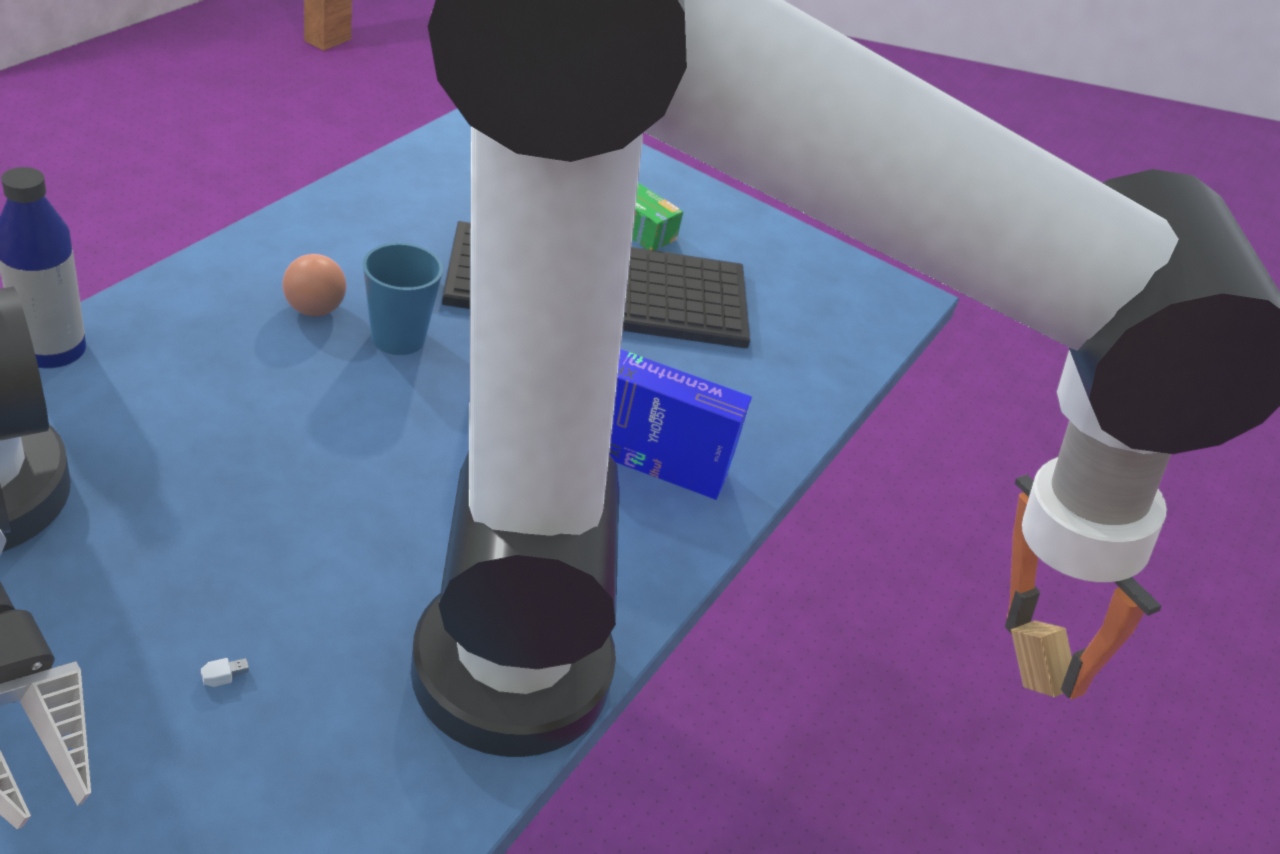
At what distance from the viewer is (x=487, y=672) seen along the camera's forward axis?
0.862 metres

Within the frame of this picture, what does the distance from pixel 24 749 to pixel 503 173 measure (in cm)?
50.8

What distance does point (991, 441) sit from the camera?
7.389 feet

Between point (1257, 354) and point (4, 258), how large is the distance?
2.916 ft

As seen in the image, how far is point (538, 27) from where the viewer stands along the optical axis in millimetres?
531

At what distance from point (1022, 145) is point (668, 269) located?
0.686m

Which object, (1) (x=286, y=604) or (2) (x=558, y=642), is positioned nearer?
(2) (x=558, y=642)

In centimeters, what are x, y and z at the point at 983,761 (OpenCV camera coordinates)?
(46.8, 45.6, 173.7)

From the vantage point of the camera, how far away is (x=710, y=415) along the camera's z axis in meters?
1.039

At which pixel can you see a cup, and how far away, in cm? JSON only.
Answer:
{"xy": [399, 306], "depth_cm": 111.3}

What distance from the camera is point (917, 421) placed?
7.404 ft

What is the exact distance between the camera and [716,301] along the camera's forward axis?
4.198 feet

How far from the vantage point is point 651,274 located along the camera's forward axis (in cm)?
129.4

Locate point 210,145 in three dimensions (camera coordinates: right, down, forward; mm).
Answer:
(-842, -552, 2502)

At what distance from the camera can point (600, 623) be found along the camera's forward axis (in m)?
0.792

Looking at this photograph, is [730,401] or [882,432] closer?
[730,401]

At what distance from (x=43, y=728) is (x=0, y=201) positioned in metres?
1.854

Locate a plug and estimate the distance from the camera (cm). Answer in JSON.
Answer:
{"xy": [222, 671], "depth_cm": 87.0}

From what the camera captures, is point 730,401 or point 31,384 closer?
point 31,384
